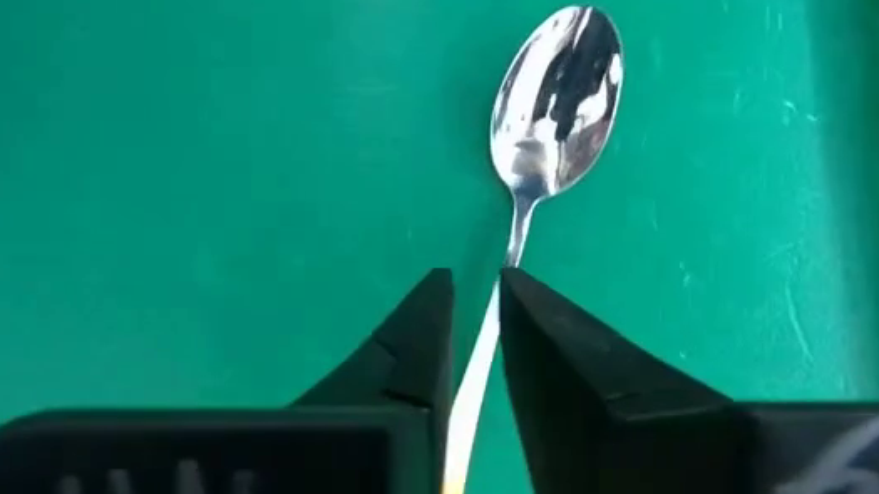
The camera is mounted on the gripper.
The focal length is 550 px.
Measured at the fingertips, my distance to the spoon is 0.062 m.
